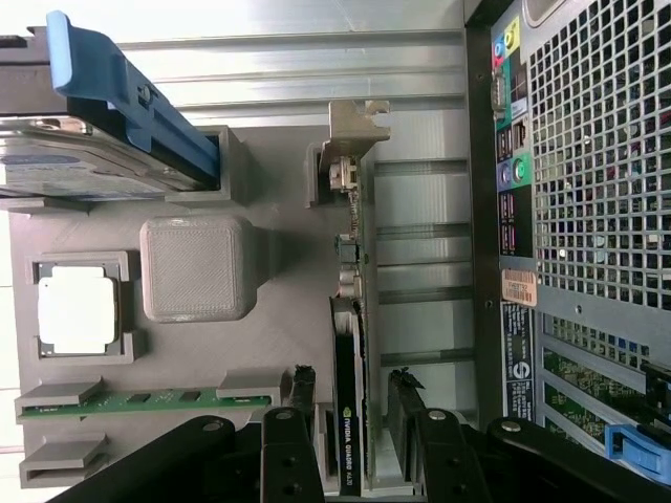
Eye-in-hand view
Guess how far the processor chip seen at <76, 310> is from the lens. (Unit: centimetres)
The processor chip seen at <76, 310> sits about 22.9 cm away.
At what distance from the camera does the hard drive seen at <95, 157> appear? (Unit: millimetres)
Its depth is about 131 mm.
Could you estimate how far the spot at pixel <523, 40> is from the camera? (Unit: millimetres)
Estimated at 201 mm.
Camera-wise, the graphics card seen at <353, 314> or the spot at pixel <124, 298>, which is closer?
The graphics card seen at <353, 314>, I think.
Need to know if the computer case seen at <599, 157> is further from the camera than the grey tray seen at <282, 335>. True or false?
False
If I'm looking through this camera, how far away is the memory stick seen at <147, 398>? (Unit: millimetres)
About 236 mm from the camera.
